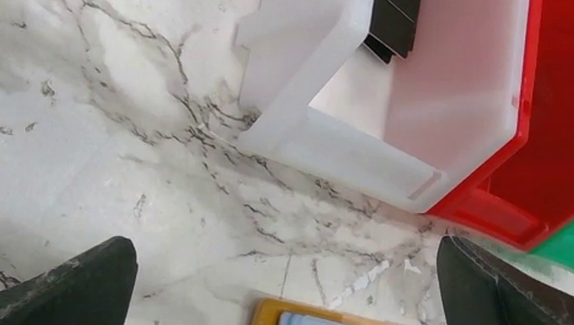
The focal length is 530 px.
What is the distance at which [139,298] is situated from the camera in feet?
0.692

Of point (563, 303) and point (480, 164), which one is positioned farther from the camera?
point (480, 164)

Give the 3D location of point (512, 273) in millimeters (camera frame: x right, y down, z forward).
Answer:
(48, 23, 108)

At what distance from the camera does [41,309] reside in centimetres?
9.6

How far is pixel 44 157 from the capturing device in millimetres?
192

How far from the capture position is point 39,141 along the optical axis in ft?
0.629

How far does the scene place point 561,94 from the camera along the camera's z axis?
1.177 ft

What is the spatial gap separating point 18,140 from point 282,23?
108 mm

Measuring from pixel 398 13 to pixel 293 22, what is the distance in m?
0.110

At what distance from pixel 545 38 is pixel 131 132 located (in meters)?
0.311

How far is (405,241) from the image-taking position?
0.318 metres

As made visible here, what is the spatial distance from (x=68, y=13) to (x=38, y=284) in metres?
0.128

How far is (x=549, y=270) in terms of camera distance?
1.450 feet

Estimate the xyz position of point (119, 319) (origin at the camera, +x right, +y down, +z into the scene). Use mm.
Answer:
(-43, 40, 136)

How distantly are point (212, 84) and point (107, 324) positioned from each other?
5.25 inches

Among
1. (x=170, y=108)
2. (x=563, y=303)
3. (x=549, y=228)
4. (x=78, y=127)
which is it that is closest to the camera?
(x=563, y=303)

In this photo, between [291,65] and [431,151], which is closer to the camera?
[291,65]

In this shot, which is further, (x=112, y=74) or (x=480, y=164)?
(x=480, y=164)

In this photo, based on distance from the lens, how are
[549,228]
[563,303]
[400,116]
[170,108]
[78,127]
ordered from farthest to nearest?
[549,228] > [400,116] > [170,108] > [78,127] > [563,303]

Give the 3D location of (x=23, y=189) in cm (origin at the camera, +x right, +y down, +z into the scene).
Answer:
(-9.2, 0.9, 18.7)

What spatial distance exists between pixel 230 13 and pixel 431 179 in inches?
5.01

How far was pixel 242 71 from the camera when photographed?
249 mm

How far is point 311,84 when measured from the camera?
0.653ft
